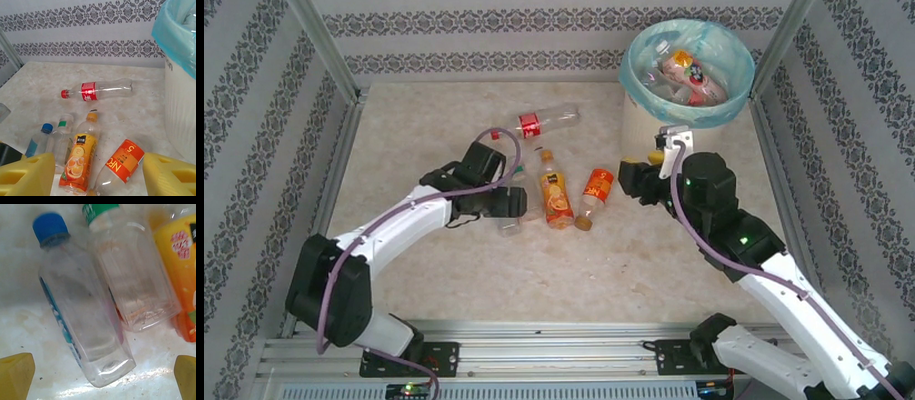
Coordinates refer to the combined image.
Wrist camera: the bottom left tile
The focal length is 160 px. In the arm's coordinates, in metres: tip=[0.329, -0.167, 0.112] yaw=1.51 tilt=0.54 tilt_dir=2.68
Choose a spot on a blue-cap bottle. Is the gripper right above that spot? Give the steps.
Blue-cap bottle: pixel (86, 322)
Spot straight below the gripper: (92, 344)
Offset right in the picture ≈ -0.005 m
Offset up in the picture ≈ 0.019 m
Picture right, in the arm's axes = (cos(yaw), sin(yaw)) = (cos(1.51), sin(1.51)) = (0.061, 0.998)
Picture up, in the arm's axes = (-sin(yaw), cos(yaw)) = (-0.998, 0.061)
Move = offset right × picture right + offset up × picture up = -0.005 × (0.061, 0.998) + 0.019 × (-0.998, 0.061) = (-0.019, -0.004) m
Target = tip + move = (0.329, -0.167) + (-0.019, -0.004) = (0.310, -0.171) m
Length of the move = √((-0.019)² + (-0.004)²) = 0.019 m
Lined up (within 0.02 m)? 0.019 < 0.02, so yes
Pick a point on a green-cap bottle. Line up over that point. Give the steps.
Green-cap bottle: pixel (134, 281)
Spot straight below the gripper: (92, 344)
Offset right in the picture ≈ 0.039 m
Offset up in the picture ≈ 0.056 m
Picture right, in the arm's axes = (cos(yaw), sin(yaw)) = (cos(1.51), sin(1.51)) = (0.061, 0.998)
Picture up, in the arm's axes = (-sin(yaw), cos(yaw)) = (-0.998, 0.061)
Move = offset right × picture right + offset up × picture up = 0.039 × (0.061, 0.998) + 0.056 × (-0.998, 0.061) = (-0.054, 0.042) m
Target = tip + move = (0.329, -0.167) + (-0.054, 0.042) = (0.275, -0.125) m
Length of the move = √((-0.054)² + 0.042²) = 0.068 m
Lined up before moving (within 0.02 m)? 0.068 ≥ 0.02, so no
